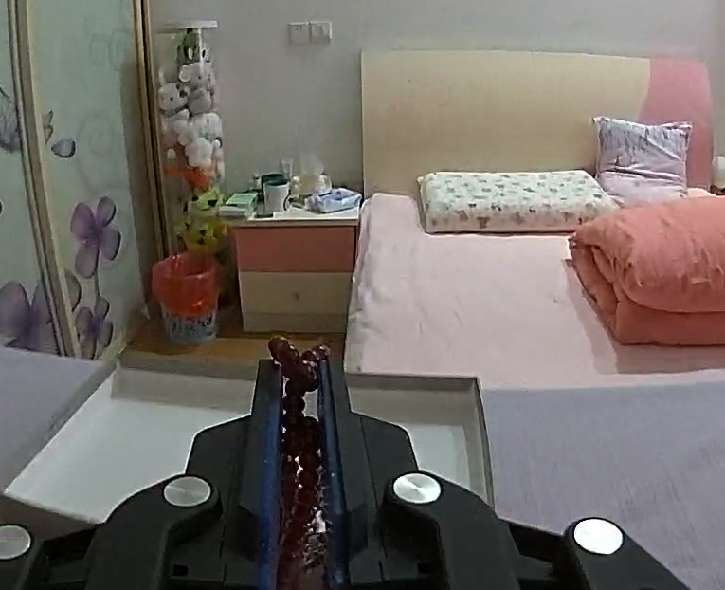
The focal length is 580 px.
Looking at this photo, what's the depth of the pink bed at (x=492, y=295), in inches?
56.3 in.
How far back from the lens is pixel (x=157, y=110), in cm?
213.7 cm.
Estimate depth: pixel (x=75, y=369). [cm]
53.6 cm.
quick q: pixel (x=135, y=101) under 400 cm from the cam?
Yep.
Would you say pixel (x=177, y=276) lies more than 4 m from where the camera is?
Nope.
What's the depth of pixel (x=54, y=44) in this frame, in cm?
146.5 cm.
